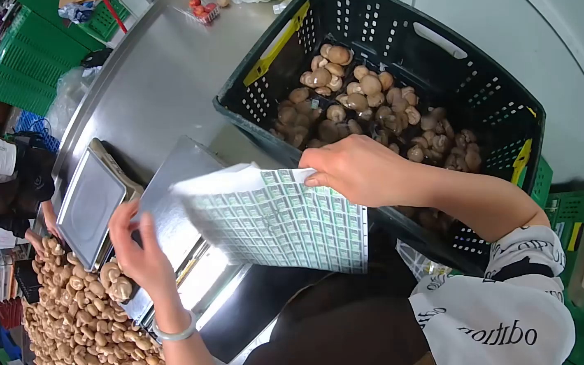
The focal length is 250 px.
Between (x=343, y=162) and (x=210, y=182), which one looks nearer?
(x=343, y=162)

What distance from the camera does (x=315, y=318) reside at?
0.342 m

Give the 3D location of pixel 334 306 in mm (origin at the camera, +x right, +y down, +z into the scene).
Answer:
(70, 194, 362)

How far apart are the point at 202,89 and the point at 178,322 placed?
2.016 feet

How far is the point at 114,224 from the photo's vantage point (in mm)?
238

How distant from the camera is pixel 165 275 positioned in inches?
10.47

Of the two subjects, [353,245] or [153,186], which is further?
[153,186]

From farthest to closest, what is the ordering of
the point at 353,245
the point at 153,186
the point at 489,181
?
the point at 153,186 > the point at 353,245 > the point at 489,181

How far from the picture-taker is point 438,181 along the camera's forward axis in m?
0.237

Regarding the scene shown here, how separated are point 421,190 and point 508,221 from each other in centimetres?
15.1

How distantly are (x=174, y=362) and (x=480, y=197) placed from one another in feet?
1.507

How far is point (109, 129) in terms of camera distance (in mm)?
674

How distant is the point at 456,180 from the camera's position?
0.234 meters

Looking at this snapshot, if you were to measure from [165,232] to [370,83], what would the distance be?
590mm

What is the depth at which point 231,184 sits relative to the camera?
0.297m

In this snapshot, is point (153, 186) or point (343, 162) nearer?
point (343, 162)

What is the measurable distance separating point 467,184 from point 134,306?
2.244ft

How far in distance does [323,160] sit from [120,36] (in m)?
1.333

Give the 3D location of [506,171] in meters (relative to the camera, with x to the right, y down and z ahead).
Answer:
(0.462, -0.018, 0.396)

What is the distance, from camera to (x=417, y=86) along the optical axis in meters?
0.562

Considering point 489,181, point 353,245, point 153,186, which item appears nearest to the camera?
point 489,181

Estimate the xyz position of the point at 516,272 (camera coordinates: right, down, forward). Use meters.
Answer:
(0.259, 0.103, 0.189)

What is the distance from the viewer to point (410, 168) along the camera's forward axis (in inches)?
9.47
